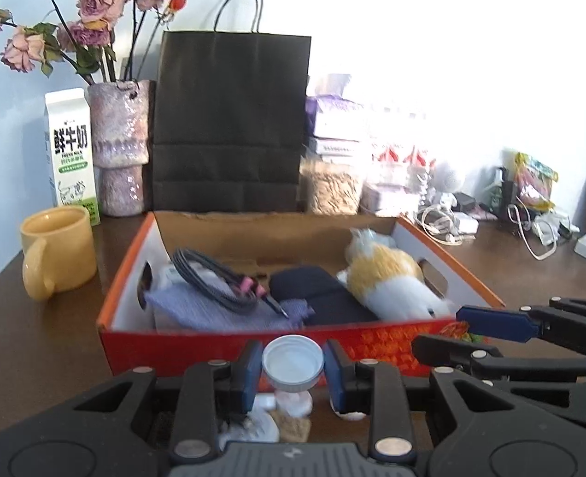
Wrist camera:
The estimated depth of the yellow mug seen at 59,250 from the camera is 32.0 cm.
Measured from the camera, the lavender cloth seen at 222,315 is 26.6 cm away.
From the lens, the spot at 326,397 is about 24.8 cm away.
The distance between the camera and the small white round cap seen at 292,360 comes out to 13.5 cm.
The camera sees the spot at 365,70 at a depth of 64.7 cm.
In this image, the depth of the spot at 141,422 is roughly 6.9 cm.
The z-distance from the camera to the red-orange cardboard box seen at 204,346 is 20.8 cm.
